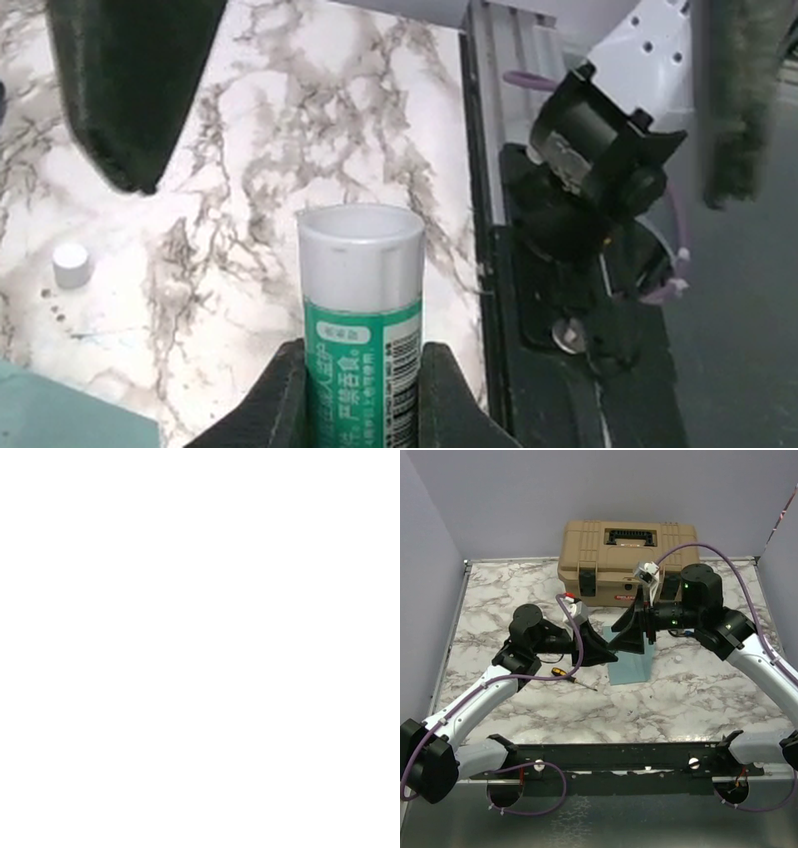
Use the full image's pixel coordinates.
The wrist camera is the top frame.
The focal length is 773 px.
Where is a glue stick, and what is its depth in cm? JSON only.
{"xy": [362, 395], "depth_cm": 11.7}
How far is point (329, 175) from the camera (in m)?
0.577
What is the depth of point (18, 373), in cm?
38.7
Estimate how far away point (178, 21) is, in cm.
10.2
